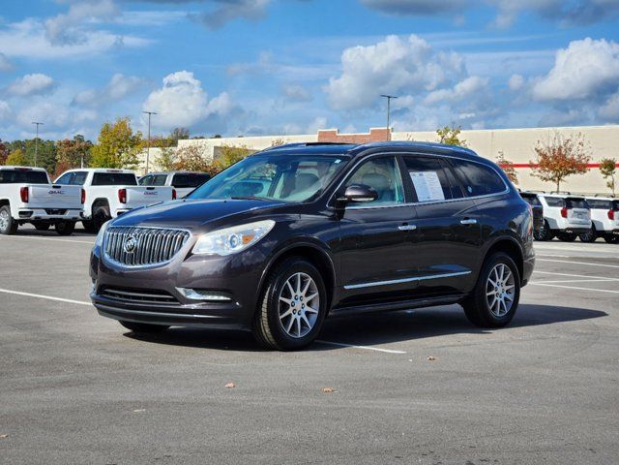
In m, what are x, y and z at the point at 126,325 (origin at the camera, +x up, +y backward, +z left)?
(-0.87, -9.71, 1.73)

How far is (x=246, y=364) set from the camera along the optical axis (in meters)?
8.13

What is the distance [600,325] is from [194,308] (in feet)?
16.9

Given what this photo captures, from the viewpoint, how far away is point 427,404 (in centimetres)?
675

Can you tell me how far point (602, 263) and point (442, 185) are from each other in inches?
572

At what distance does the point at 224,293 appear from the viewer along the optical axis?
8.47 meters

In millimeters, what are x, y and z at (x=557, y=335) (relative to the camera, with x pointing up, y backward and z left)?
(-1048, -10453, -2525)

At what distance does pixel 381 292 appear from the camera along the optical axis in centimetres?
969

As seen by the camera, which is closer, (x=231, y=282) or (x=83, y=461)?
(x=83, y=461)

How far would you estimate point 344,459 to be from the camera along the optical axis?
5.30m

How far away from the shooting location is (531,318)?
39.1ft

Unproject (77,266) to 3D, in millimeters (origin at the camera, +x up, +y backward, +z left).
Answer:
(-585, -17500, 3946)

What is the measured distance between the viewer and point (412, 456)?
539 centimetres

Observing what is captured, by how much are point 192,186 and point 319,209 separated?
2490cm

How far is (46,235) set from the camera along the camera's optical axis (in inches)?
1133

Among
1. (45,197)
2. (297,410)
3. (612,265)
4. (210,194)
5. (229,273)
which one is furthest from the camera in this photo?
(45,197)

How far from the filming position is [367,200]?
30.6ft

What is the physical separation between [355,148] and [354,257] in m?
1.16

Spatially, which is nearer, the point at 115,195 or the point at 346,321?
the point at 346,321

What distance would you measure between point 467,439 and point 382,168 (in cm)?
459

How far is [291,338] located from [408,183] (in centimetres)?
224

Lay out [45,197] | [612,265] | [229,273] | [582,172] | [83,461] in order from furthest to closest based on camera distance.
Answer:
[582,172], [45,197], [612,265], [229,273], [83,461]

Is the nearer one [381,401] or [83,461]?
[83,461]
